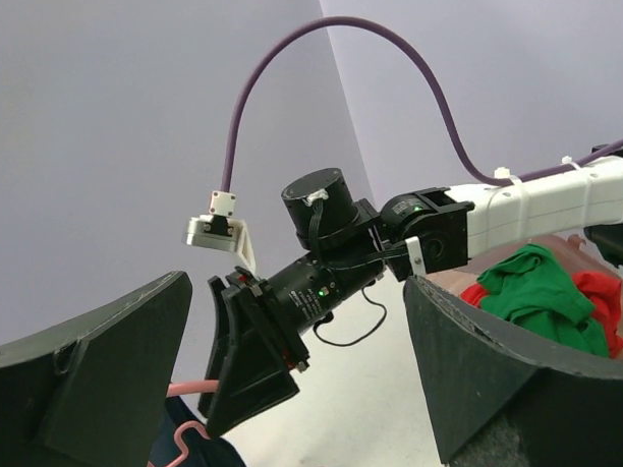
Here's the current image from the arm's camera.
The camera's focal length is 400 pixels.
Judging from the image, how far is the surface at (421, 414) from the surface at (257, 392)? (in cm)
51.0 centimetres
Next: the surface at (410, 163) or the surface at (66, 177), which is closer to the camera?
The surface at (66, 177)
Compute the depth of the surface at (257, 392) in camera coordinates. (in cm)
31.8 centimetres
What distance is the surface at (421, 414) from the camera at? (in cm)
71.9 centimetres
